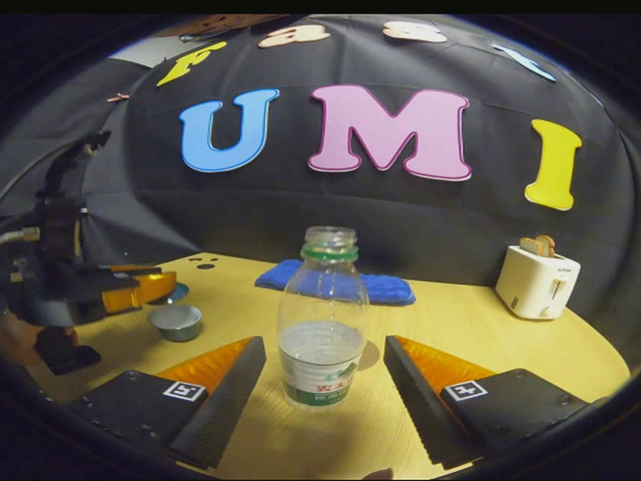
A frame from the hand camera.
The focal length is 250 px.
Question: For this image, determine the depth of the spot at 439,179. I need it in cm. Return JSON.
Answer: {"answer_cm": 53.4}

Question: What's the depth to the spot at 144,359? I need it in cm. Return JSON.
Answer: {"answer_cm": 24.1}

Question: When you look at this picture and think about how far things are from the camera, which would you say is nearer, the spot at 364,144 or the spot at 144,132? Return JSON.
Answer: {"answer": "spot at 364,144"}

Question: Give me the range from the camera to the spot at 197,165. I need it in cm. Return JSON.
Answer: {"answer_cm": 65.3}

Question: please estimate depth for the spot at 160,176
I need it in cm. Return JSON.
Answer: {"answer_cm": 70.8}

